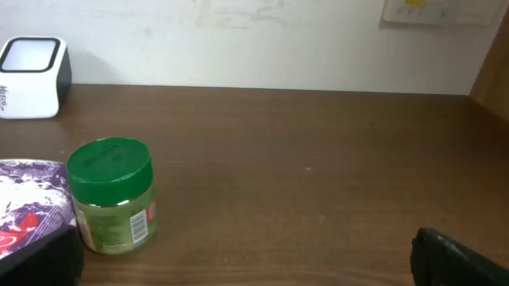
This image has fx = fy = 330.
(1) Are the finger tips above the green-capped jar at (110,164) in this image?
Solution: no
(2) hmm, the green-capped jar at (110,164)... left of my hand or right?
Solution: left
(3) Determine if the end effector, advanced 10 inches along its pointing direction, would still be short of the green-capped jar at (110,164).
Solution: no
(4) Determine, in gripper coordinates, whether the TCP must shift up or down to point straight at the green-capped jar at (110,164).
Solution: down
